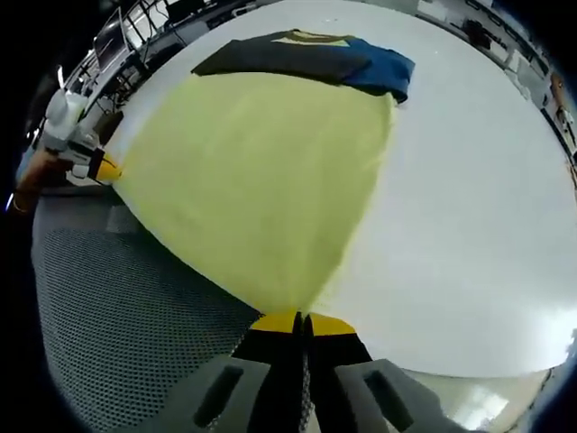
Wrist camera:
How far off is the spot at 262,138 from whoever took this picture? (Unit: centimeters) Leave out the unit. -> 16.6
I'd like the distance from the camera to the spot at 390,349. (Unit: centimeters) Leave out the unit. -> 11.3
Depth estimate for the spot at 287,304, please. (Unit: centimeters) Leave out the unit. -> 12.2
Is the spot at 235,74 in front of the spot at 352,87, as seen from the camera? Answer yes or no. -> no
